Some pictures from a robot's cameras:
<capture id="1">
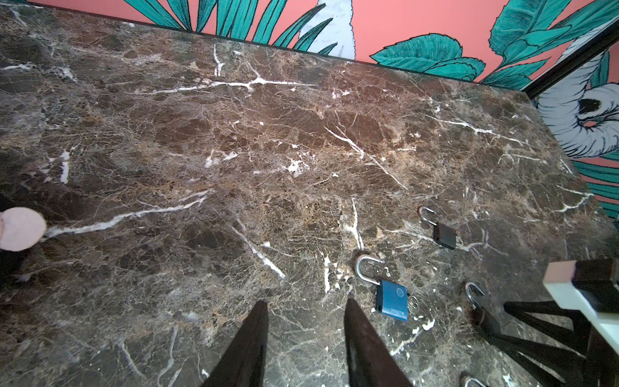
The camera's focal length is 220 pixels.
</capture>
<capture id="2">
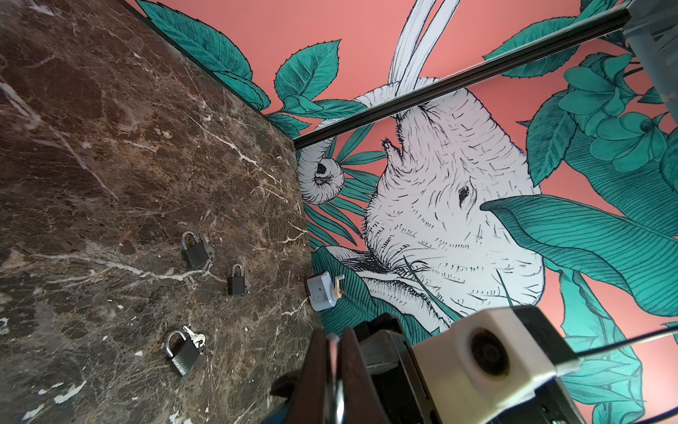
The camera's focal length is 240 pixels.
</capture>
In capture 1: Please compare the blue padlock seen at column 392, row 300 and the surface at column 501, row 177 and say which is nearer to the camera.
The blue padlock seen at column 392, row 300
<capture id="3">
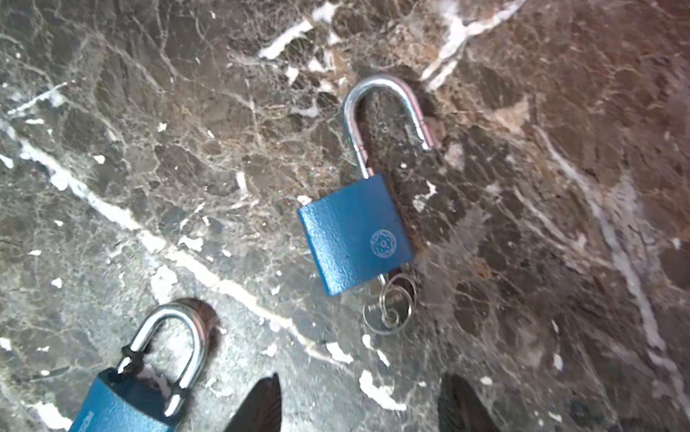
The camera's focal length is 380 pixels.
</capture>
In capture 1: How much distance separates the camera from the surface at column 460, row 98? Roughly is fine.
Roughly 514 millimetres
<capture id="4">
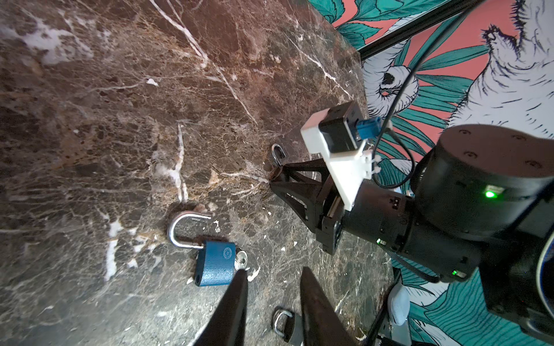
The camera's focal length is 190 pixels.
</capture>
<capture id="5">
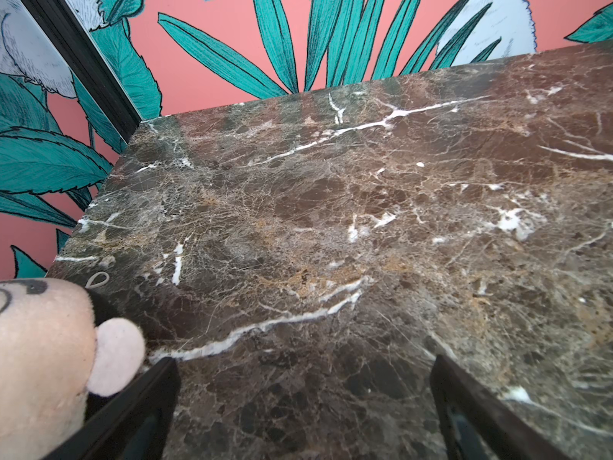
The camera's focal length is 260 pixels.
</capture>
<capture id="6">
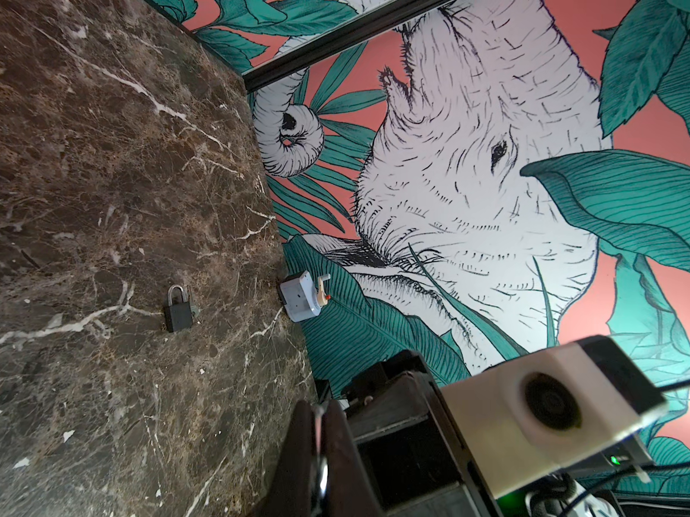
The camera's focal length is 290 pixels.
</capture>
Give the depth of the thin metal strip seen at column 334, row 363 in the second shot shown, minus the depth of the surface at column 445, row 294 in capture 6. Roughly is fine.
-588 millimetres
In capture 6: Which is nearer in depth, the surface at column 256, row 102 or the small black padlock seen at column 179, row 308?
The small black padlock seen at column 179, row 308
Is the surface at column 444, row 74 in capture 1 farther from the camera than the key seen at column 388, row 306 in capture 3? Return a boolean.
True
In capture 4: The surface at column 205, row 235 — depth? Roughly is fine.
Roughly 197 millimetres
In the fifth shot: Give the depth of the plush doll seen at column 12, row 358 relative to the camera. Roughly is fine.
Roughly 104 millimetres
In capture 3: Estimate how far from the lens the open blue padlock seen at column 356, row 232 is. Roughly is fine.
Roughly 149 millimetres
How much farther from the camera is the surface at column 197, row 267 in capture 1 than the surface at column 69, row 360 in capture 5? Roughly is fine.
122 millimetres
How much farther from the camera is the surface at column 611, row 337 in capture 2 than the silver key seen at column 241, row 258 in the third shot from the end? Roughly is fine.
322 millimetres
